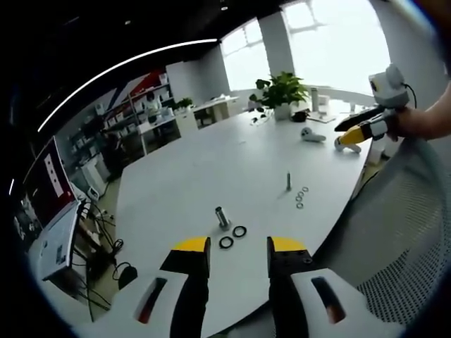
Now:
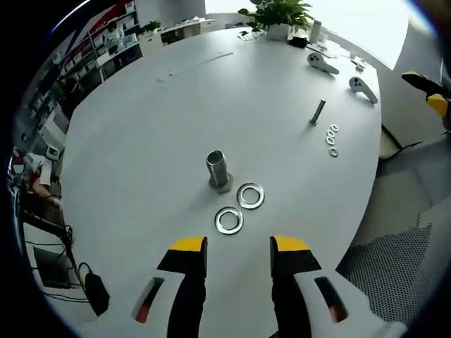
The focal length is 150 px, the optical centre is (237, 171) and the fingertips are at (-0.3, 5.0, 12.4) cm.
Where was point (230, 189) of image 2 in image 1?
[229, 228]
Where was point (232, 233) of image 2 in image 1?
[228, 249]
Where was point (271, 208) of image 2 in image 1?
[251, 237]
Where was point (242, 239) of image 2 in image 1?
[232, 252]
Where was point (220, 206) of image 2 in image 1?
[221, 236]
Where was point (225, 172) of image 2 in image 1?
[224, 218]
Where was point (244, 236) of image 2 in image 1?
[233, 251]
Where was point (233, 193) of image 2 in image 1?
[230, 230]
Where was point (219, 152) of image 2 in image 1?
[220, 207]
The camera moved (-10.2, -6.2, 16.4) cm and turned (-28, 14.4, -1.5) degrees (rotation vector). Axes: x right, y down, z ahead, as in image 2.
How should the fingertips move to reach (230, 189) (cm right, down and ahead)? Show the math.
Same point in image 1: (229, 228)
Lens distortion: small
With the camera's turn undone = (229, 228) rotated by (28, -14.4, 1.5) degrees = (190, 152)
Parallax in x = 190 − 230 = -40 px
Pixels from centre = 190 − 237 = -47 px
Depth = (focal length × move right − pixels from centre × move ahead) / parallax = (150 × (-10.2) − (-47) × 16.4) / (-40) = (-1530 − (-770.8)) / (-40) = -759.2 / (-40) = 19.0 cm
Right of the camera = (x − centre x) × depth / focal length = (230 − 237) × 19.0 / 150 = -0.9 cm
Down from the camera = (y − centre y) × depth / focal length = (189 − 171) × 19.0 / 150 = 2.3 cm
From the fingertips = (right, down, depth) − fingertips = (-0.9, 2.3, 19.0) − (-0.3, 5.0, 12.4) = (-0.6, -2.7, 6.6) cm
Between the fingers? no
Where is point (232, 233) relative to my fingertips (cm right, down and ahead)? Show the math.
Same point in image 1: (228, 249)
Lens distortion: too large to triangulate
Depth by eye ≈ 17.1 cm
Right of the camera ≈ -0.5 cm
Down from the camera ≈ 7.5 cm
From the fingertips = (right, down, depth) − fingertips = (-0.5, 7.5, 17.1) − (-0.3, 5.0, 12.4) = (-0.2, 2.5, 4.7) cm
Between the fingers? no
